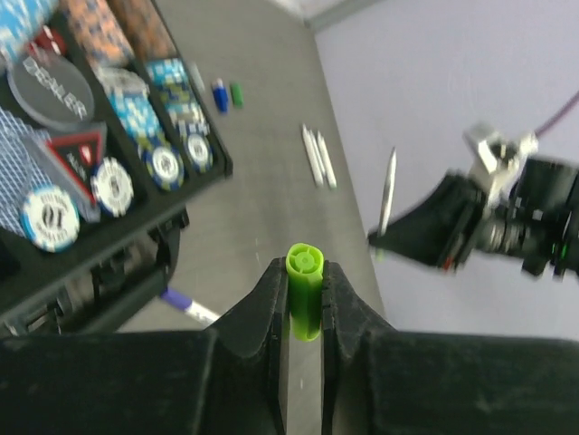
Who's farther from the camera here, the spot at <247, 22> or the spot at <142, 201>? spot at <247, 22>
Who's farther from the camera here, the spot at <508, 394> or the spot at <40, 328>? spot at <40, 328>
Who's farther from the camera here, the spot at <99, 196> or the spot at <138, 104>? spot at <138, 104>
Is the spot at <545, 188> nearer than 65 cm to the camera or not? (yes/no) Yes
Give an estimate of the distance between the spot at <508, 394> and the spot at <138, 104>. (Unit: centimetres) Number only. 33.4
Give the 3D distance separating the spot at <545, 188> and the spot at <247, 22>. (Unit: centimetres) Number only. 47.9
